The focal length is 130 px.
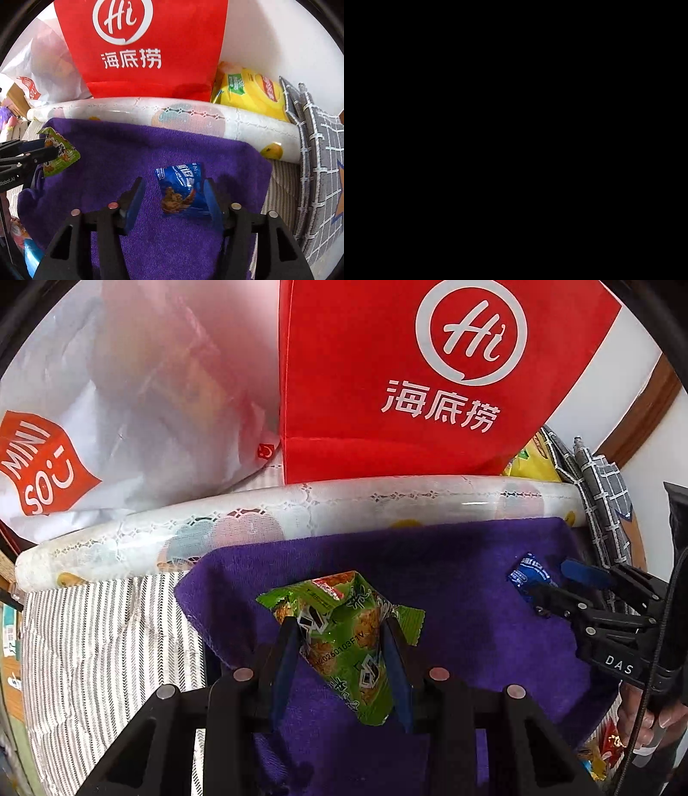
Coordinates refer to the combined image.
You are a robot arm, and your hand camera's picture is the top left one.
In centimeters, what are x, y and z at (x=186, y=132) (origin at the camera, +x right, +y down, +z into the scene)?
(1.2, -1.5, 14.1)

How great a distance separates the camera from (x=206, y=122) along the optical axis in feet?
0.462

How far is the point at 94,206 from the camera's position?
128 mm

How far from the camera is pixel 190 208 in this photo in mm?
121

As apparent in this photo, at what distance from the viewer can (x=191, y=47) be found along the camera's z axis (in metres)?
0.107

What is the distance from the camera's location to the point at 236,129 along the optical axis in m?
0.138

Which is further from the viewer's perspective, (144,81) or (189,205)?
(144,81)

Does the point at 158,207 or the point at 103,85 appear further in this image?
the point at 103,85

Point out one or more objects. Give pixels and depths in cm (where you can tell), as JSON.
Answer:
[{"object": "rolled white mat", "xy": [172, 114], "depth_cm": 14.4}, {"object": "purple towel", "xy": [111, 159], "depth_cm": 15.6}, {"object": "grey checked cushion", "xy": [318, 164]}, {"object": "yellow packet", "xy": [249, 92], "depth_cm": 16.3}, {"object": "red paper bag", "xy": [146, 47], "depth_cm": 11.7}, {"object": "blue cookie packet", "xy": [183, 190], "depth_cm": 12.7}]

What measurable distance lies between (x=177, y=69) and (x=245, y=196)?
15.8cm

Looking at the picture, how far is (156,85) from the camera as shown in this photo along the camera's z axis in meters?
0.164

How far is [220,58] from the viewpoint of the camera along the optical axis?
0.199 m

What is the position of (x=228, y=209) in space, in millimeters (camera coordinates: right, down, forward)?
(34, 39, 71)

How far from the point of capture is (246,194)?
0.374ft

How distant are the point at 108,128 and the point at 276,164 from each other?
0.246 meters

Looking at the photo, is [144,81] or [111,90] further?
[111,90]

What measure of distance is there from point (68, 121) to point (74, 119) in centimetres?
1.4

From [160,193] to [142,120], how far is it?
8.4 cm
